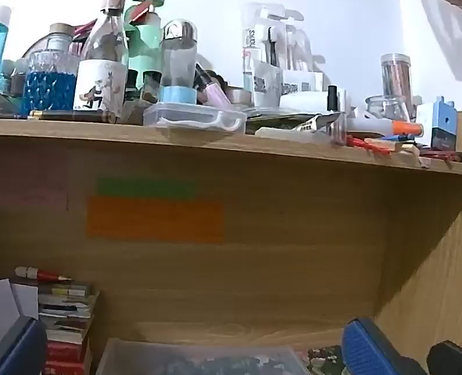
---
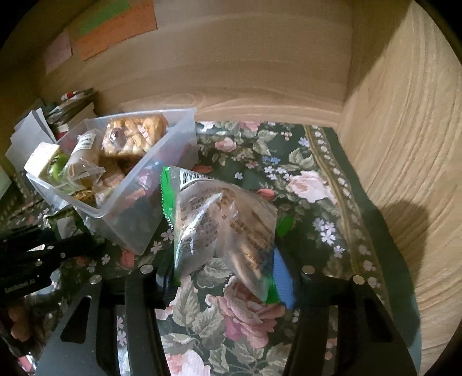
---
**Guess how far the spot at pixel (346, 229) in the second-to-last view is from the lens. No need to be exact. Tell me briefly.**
599 mm or so.

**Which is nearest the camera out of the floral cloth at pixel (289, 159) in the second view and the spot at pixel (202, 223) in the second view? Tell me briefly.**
Closer: the spot at pixel (202, 223) in the second view

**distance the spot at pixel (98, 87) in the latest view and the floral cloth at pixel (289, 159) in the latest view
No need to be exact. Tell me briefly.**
Roughly 418 mm.

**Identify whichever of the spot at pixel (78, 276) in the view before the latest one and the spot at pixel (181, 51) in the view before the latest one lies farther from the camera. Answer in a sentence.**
That's the spot at pixel (78, 276) in the view before the latest one.

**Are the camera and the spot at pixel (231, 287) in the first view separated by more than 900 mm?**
No.

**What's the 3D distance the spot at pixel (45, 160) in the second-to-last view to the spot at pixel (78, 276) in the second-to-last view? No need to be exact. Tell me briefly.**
About 182 mm, straight-line.

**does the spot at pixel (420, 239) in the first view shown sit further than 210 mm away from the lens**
Yes.

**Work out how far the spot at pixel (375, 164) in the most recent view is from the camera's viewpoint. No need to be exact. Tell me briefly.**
Somewhere near 161 mm.

